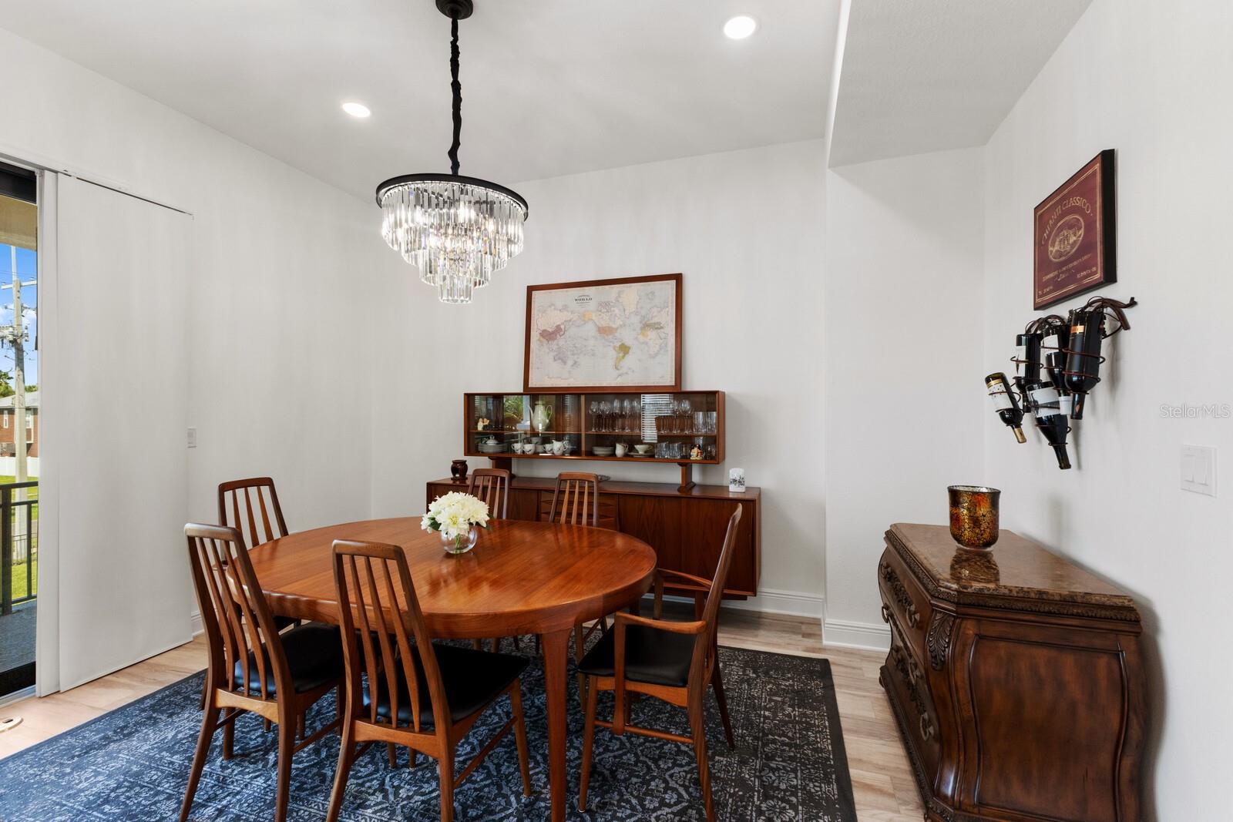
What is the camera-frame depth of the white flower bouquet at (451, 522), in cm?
232.4
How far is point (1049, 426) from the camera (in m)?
2.045
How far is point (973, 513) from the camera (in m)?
2.031
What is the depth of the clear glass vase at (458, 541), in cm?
235.9
